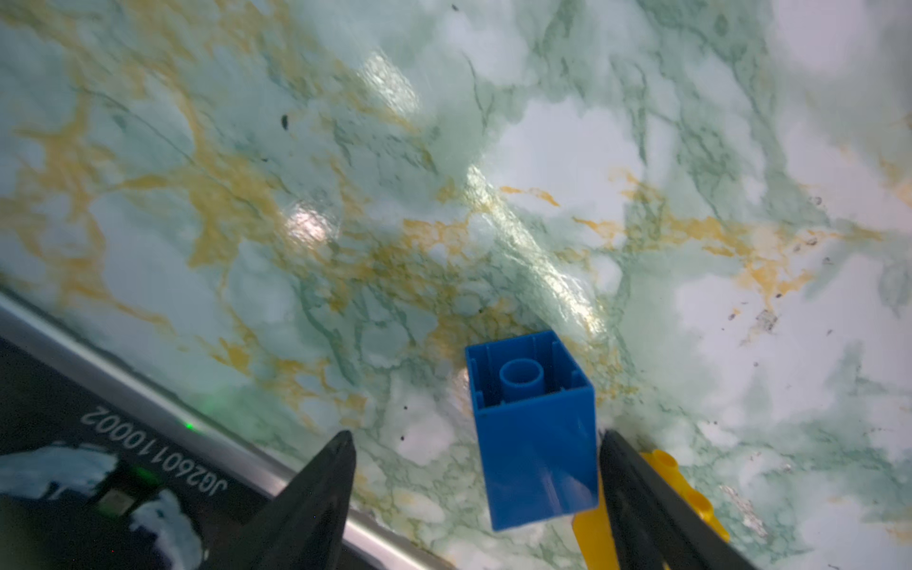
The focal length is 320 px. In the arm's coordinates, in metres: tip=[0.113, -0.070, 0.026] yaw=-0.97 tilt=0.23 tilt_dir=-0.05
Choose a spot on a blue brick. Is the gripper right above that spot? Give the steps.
Blue brick: at (530, 388)
Spot straight below the gripper: (472, 449)
Error right in the picture ≈ 0.017 m
Error up in the picture ≈ 0.019 m
Picture right, in the arm's axes = (cos(yaw), sin(yaw)) = (cos(-0.97), sin(-0.97)) = (0.565, -0.825)
Picture up, in the arm's axes = (-sin(yaw), cos(yaw)) = (0.825, 0.565)
Move = error right * picture right + error up * picture up = 0.017 * (0.565, -0.825) + 0.019 * (0.825, 0.565) = (0.025, -0.003) m
Goal = tip + move = (0.113, -0.070) + (0.025, -0.003) = (0.138, -0.073) m
Distance to move = sqrt(0.025^2 + (-0.003)^2) = 0.025 m
Lined up (within 0.02 m)? 0.025 >= 0.02, so no
